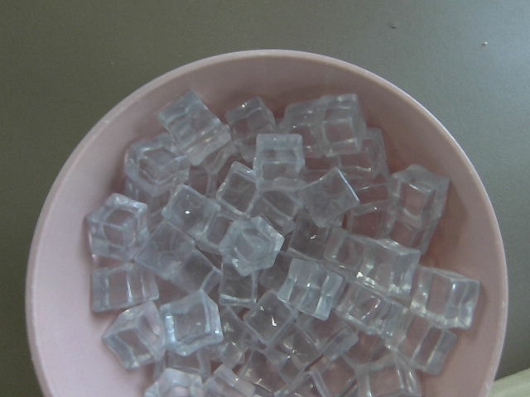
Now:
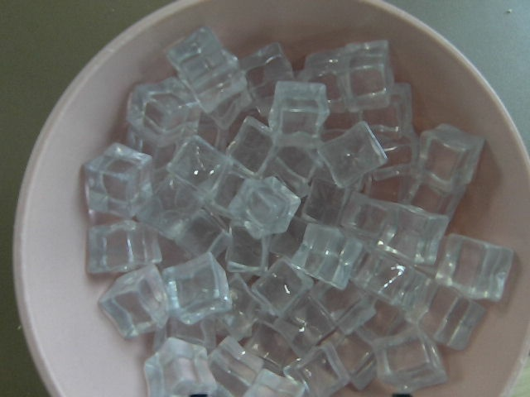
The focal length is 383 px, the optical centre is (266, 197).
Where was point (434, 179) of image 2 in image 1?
[407, 215]
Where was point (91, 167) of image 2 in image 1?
[93, 219]
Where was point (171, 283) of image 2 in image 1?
[168, 317]
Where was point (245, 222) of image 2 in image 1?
[234, 260]
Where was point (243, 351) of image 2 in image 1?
[236, 378]
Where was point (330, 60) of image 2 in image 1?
[308, 111]
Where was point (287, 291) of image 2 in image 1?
[273, 323]
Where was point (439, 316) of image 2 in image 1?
[414, 343]
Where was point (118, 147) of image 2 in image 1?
[117, 197]
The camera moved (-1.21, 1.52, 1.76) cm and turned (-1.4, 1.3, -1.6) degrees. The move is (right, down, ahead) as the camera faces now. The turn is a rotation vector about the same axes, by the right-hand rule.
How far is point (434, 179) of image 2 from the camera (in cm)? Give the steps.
Match in image 1: (407, 215)
Lens distortion: small
Corrected for the turn = (407, 215) rotated by (1.4, -1.3, 1.6) degrees = (397, 209)
Disparity in x = 397 - 434 = -37 px
Pixels from centre = 397 - 266 = 131 px
Depth = (focal length · move right - pixels from centre · move ahead) / disparity = (383 · (-1.21) - 131 · 1.76) / (-37) = (-463.43 - 230.56) / (-37) = -693.99 / (-37) = 18.8 cm
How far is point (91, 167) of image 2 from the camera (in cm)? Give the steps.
Match in image 1: (93, 219)
Lens distortion: small
Corrected for the turn = (93, 219) rotated by (1.4, -1.3, 1.6) degrees = (82, 205)
Disparity in y = 205 - 167 = 38 px
Pixels from centre = 205 - 197 = 8 px
Depth = (focal length · move down - pixels from centre · move ahead) / disparity = (383 · 1.52 - 8 · 1.76) / 38 = (582.16 - 14.08) / 38 = 568.08 / 38 = 14.9 cm
